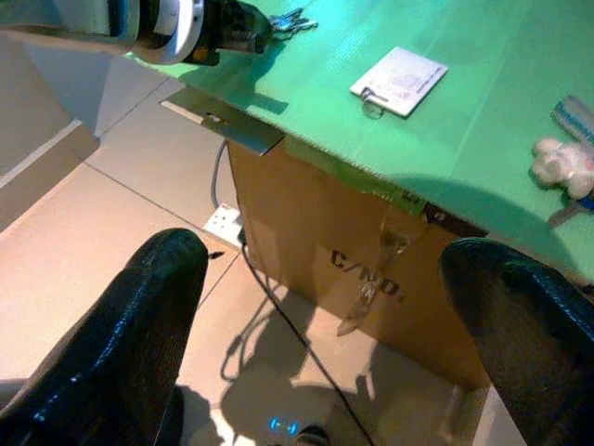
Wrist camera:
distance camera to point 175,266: 3.1 inches
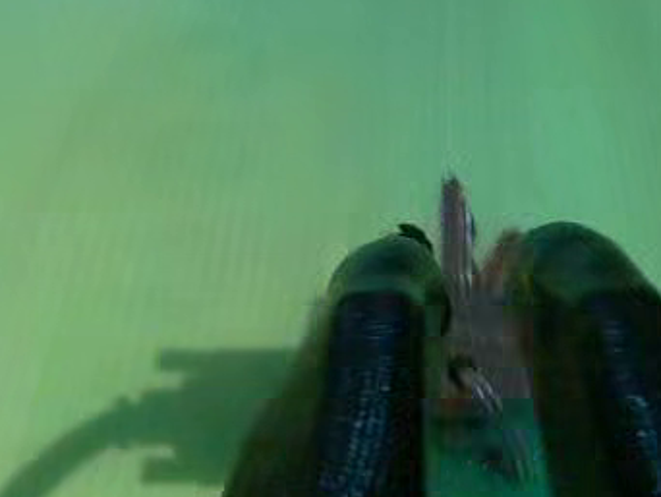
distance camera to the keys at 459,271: 6.1 inches
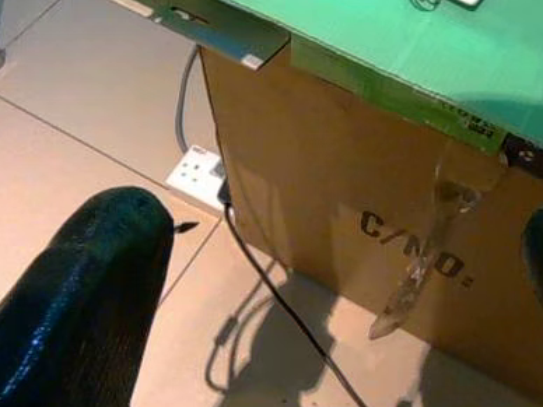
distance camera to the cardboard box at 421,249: 20.7 inches
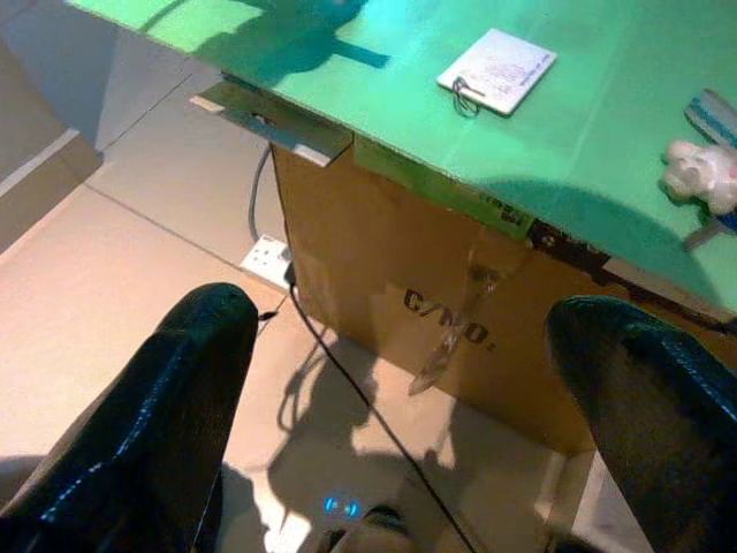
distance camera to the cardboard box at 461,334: 22.0 inches
